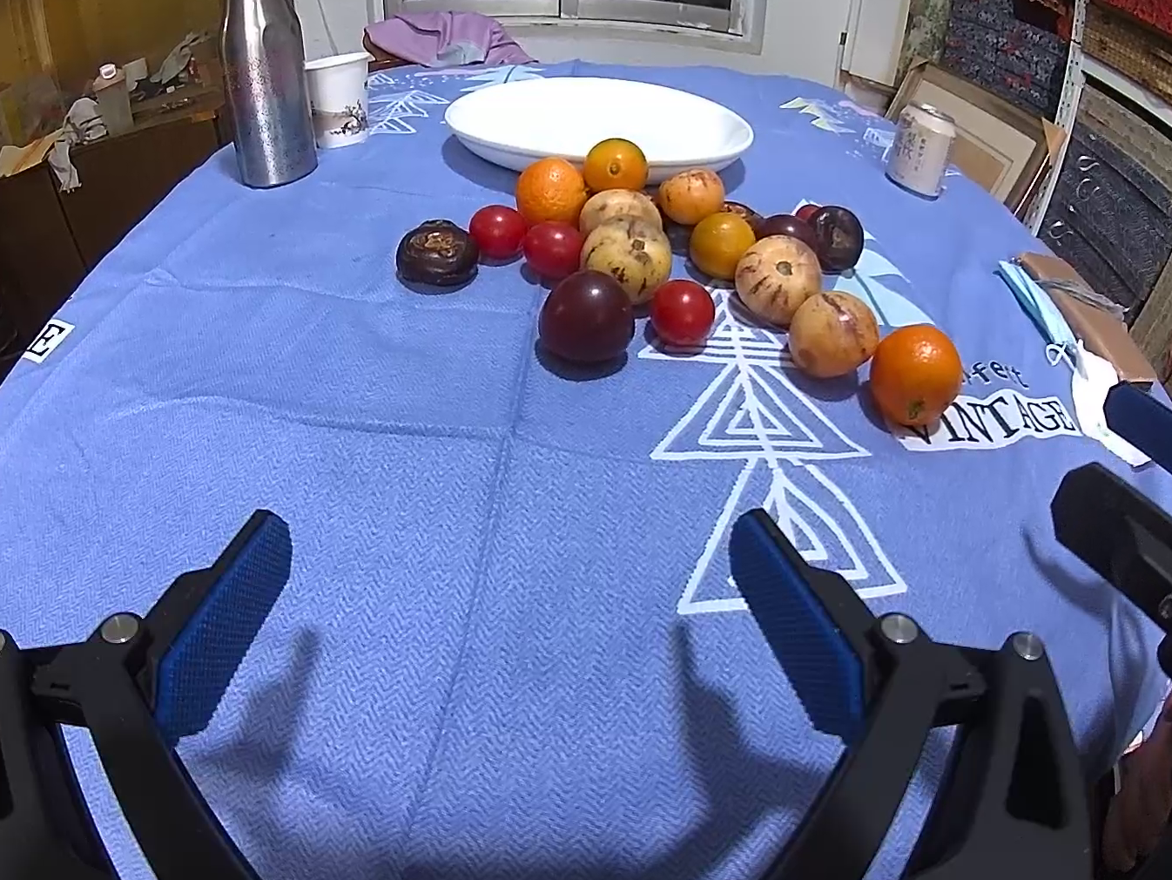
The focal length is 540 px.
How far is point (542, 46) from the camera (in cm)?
136.6
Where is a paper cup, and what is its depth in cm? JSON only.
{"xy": [335, 77], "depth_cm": 41.1}
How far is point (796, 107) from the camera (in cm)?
57.5
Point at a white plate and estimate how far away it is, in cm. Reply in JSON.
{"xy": [509, 125], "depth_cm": 45.2}
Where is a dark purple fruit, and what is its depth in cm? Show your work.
Pixel: (587, 314)
Opposite edges: (540, 317), (633, 317)
Size in pixels = 633 - 540 = 93 px
True size ~ 3.8 cm
Depth = focal length * true size / size in pixels = 540 * 3.8 / 93 = 22.1 cm
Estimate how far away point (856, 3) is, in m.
1.094
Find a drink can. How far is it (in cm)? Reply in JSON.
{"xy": [926, 132], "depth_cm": 36.2}
